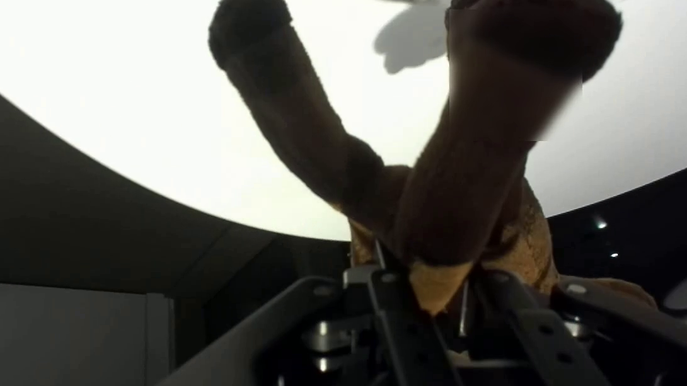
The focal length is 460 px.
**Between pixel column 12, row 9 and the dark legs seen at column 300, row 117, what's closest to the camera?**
The dark legs seen at column 300, row 117.

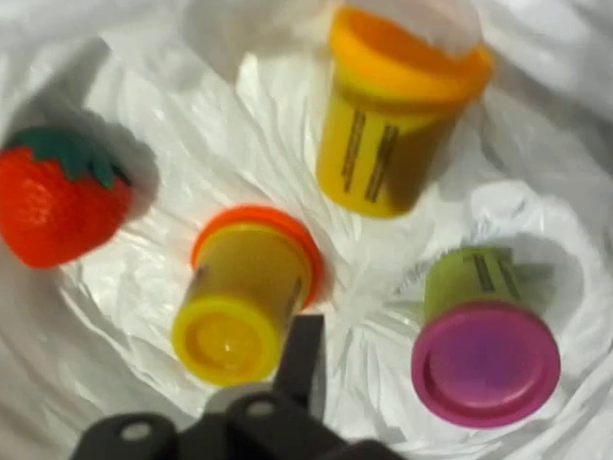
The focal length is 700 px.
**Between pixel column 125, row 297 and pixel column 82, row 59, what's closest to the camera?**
Pixel column 82, row 59.

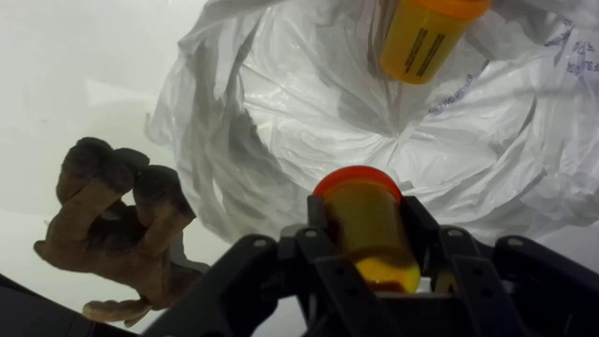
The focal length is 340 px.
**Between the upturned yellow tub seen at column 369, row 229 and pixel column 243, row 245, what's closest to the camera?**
Pixel column 243, row 245.

